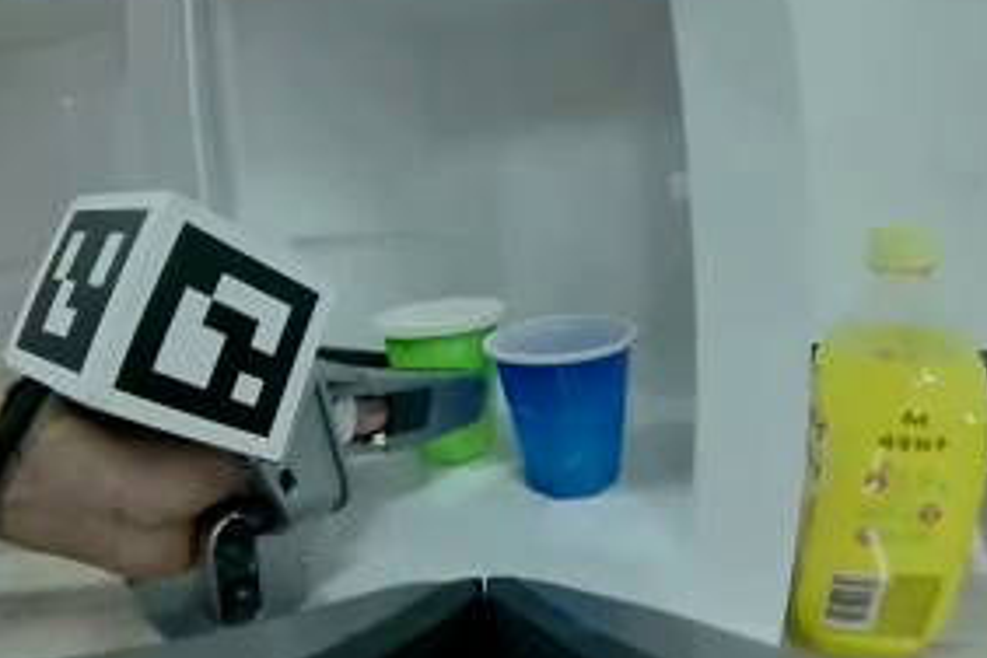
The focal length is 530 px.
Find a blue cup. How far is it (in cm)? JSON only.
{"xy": [561, 369], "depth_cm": 23.8}
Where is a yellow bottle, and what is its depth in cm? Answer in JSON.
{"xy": [904, 404], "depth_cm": 18.9}
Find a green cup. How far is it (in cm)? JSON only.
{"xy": [432, 337], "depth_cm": 28.1}
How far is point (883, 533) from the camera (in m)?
0.197
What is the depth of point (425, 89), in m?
0.388
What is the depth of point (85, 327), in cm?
13.4
